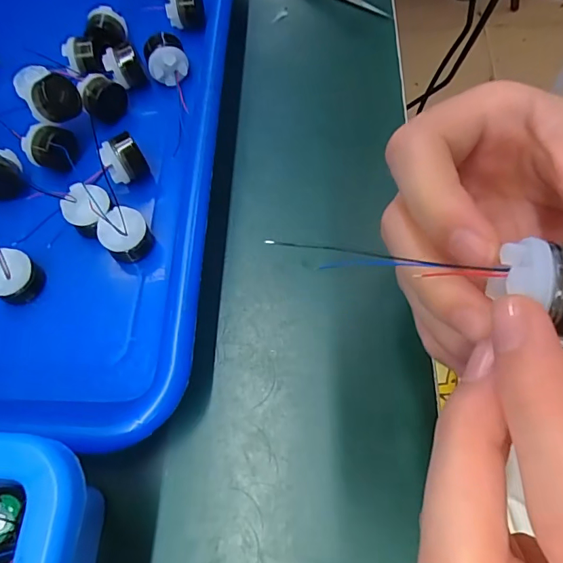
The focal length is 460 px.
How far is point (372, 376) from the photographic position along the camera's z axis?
18.8cm

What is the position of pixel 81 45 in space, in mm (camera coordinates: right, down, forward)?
(-108, -128, 250)

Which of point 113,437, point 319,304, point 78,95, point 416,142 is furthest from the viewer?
point 78,95

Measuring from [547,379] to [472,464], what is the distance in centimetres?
2.3

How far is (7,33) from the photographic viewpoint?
34.4 cm

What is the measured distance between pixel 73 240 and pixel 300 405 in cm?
13.3

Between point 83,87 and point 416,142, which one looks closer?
point 416,142

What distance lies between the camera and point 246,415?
187mm

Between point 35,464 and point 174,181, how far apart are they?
0.461 feet

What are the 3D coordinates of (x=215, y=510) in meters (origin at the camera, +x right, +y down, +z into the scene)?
(-0.025, 0.086, 0.174)

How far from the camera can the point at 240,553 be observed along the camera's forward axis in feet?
0.549

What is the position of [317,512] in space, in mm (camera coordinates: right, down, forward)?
(13, 86, 171)

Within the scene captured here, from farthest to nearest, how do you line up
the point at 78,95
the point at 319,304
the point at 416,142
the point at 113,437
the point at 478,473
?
the point at 78,95 > the point at 319,304 > the point at 113,437 > the point at 416,142 > the point at 478,473

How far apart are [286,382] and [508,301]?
0.375 ft

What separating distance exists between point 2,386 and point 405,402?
0.549 feet

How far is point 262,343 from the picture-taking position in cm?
19.9

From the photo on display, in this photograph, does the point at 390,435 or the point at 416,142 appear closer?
the point at 416,142

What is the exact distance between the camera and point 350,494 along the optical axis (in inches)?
6.78

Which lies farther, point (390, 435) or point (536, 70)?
point (536, 70)

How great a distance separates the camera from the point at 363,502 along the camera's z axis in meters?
0.171

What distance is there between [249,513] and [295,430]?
0.035 meters

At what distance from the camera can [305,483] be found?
0.175 m

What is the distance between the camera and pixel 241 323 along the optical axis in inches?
8.00
